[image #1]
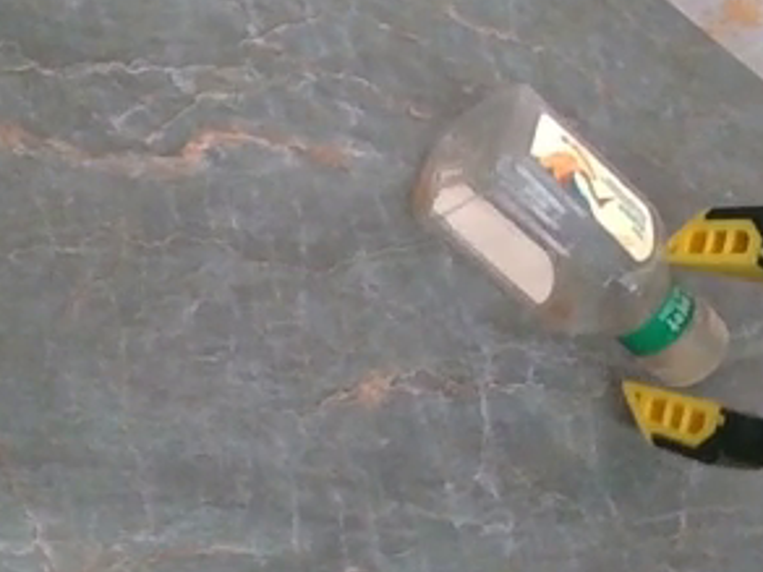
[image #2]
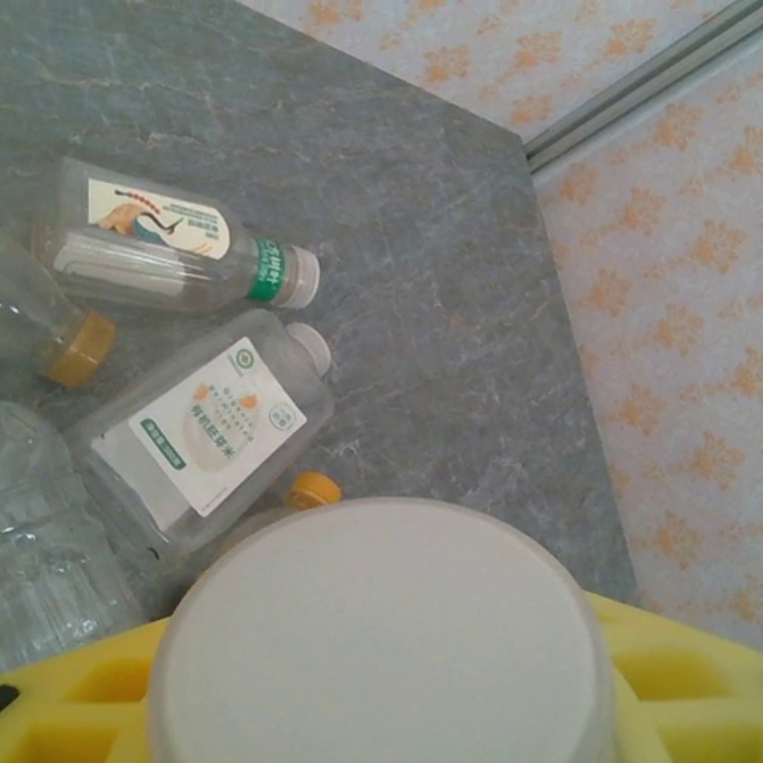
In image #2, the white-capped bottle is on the left.
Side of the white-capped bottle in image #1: right.
